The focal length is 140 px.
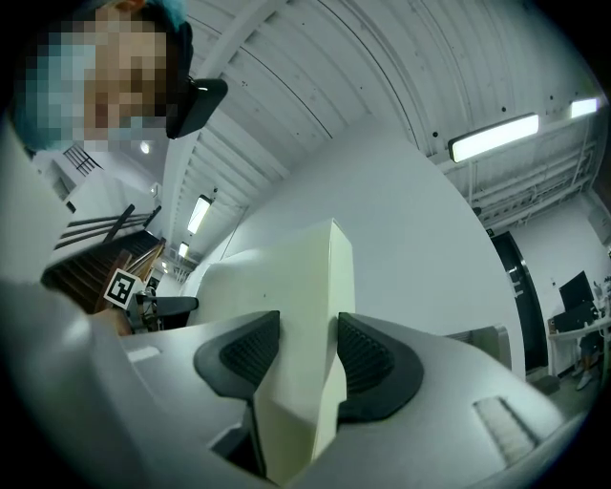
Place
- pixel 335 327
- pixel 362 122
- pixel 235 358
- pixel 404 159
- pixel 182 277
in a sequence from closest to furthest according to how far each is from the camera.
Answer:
pixel 235 358 → pixel 335 327 → pixel 404 159 → pixel 362 122 → pixel 182 277

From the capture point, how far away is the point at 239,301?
14.6 cm

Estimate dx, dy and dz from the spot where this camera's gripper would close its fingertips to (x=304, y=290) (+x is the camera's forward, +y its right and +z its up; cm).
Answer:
(1.3, 0.3, 1.2)

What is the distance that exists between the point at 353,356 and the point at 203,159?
2397 millimetres

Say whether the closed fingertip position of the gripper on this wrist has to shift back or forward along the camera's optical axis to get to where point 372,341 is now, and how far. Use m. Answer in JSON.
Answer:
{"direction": "back", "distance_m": 0.038}

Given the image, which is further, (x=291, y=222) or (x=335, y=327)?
(x=291, y=222)

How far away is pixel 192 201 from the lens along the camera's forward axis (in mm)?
2222

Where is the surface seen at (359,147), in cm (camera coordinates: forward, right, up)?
(74.6, 30.6, 56.7)

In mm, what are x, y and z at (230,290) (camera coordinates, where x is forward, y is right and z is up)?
(159, -95, -59)

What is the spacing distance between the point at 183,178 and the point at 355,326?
9.402 ft

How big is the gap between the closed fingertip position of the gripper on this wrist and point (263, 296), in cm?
4.6

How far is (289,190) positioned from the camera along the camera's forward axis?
3.790 feet

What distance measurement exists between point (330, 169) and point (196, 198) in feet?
8.29

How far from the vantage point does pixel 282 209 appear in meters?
1.02

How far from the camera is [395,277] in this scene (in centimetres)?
29.2

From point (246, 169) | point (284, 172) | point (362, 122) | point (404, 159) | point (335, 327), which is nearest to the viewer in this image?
point (335, 327)

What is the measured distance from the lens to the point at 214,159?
1549mm

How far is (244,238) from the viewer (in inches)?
52.62

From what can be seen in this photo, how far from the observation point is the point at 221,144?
1.39 m

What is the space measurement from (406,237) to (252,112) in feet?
5.56

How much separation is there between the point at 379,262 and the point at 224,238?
242.9 cm

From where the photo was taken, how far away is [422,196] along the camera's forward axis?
1.099 ft

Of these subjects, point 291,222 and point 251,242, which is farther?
point 251,242

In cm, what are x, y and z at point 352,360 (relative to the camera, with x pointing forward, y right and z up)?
(8.3, 3.2, -8.4)

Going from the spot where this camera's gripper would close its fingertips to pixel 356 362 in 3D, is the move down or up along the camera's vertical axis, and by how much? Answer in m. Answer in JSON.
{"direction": "down", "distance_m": 0.029}

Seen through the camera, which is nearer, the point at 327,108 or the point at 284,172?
the point at 327,108

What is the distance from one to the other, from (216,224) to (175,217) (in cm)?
121.9
